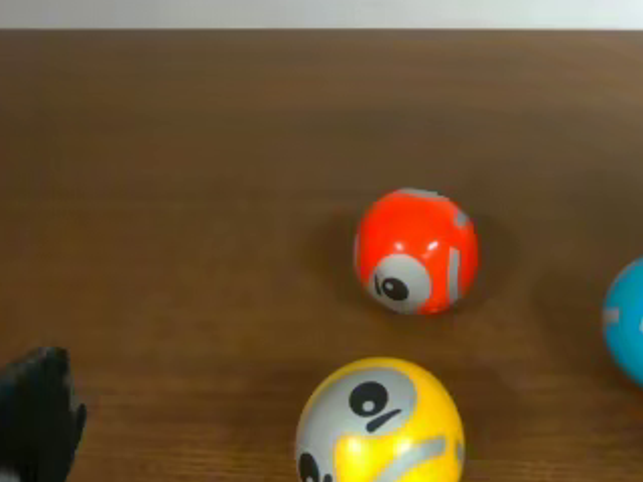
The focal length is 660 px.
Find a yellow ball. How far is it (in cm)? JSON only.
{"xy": [381, 430], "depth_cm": 20.3}
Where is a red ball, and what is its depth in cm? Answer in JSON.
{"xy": [418, 243], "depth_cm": 29.0}
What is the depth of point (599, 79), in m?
0.527
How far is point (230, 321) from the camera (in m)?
0.318
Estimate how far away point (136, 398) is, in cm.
28.0
